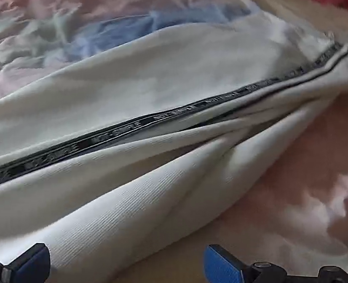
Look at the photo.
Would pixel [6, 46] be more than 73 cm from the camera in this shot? nope
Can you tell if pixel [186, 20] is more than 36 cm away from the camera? yep
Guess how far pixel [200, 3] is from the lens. 62.2 cm
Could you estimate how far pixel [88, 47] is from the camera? 46.6 cm
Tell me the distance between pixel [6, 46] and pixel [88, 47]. 14.9 cm
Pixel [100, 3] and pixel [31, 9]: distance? 14.2 cm
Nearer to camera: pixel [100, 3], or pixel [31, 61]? pixel [31, 61]
